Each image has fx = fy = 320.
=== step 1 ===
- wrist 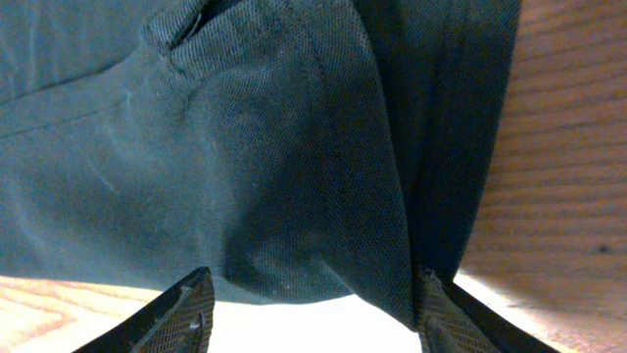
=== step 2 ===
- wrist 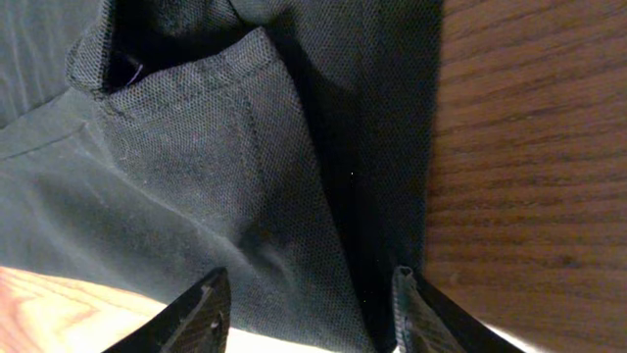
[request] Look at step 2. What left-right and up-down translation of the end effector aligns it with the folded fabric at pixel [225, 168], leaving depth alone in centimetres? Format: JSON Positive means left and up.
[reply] {"left_cm": 3, "up_cm": 3}
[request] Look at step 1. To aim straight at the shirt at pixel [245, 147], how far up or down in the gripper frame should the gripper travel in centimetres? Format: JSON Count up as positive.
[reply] {"up_cm": 3}
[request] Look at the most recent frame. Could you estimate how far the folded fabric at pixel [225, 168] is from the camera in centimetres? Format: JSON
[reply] {"result_cm": 10}
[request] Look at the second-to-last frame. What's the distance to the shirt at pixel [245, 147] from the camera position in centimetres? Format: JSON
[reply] {"result_cm": 11}
